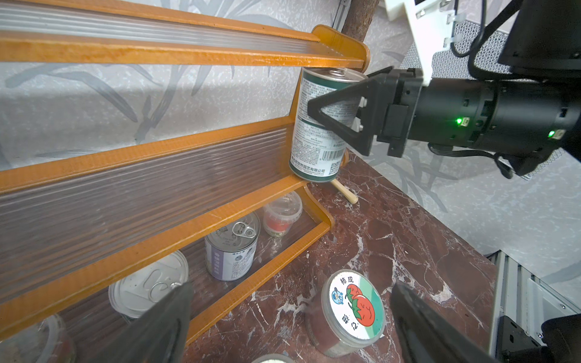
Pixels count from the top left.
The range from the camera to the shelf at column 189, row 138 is 28 cm.
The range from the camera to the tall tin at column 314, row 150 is 25 cm.
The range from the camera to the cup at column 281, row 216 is 33 cm.
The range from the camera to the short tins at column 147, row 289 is 22 cm.
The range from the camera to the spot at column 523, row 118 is 16 cm.
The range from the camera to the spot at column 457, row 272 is 47 cm.
